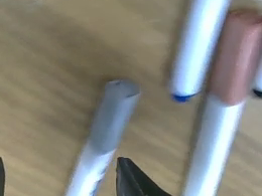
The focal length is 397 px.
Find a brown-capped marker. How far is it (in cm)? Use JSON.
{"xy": [226, 99], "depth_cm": 13.7}
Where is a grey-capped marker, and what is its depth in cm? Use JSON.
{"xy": [93, 159], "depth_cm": 16.9}
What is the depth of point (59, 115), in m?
0.168
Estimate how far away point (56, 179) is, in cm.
19.5
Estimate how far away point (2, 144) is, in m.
0.185
